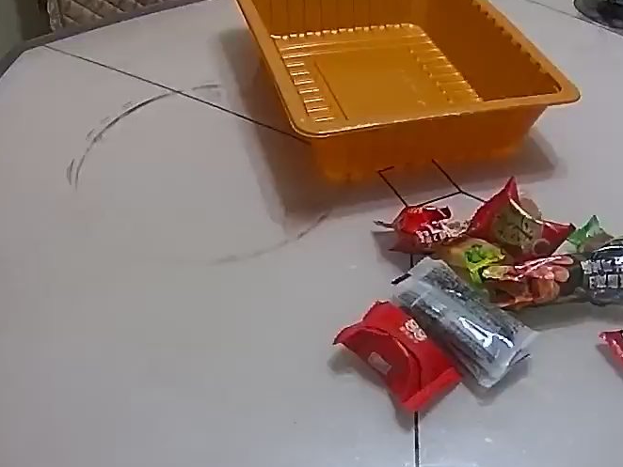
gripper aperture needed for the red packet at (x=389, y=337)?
approx. 3.3 cm
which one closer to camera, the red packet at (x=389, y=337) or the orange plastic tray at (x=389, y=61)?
the red packet
